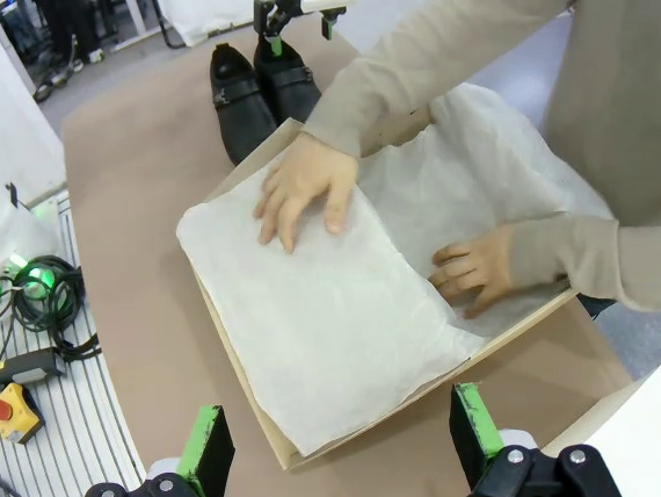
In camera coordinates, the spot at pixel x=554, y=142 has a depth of 51.0cm.
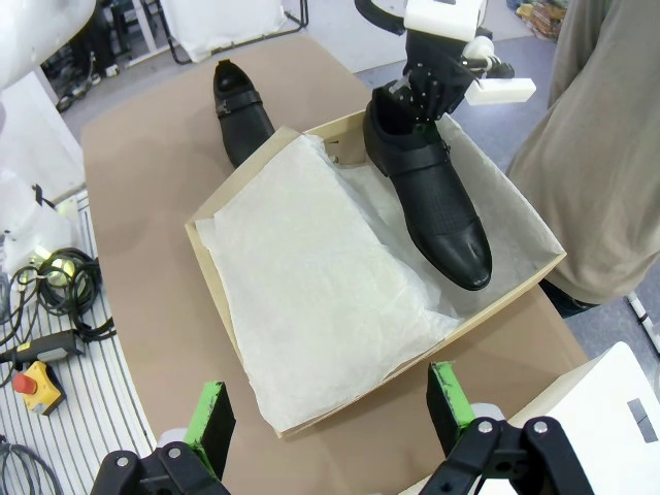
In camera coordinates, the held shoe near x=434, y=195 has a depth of 37.8cm.
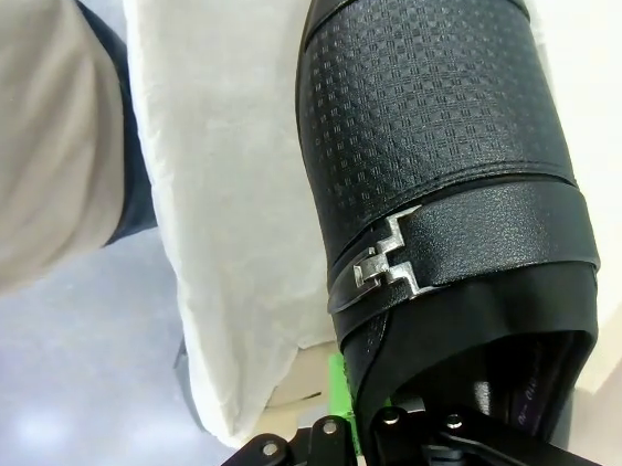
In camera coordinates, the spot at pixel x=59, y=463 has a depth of 140.2cm.
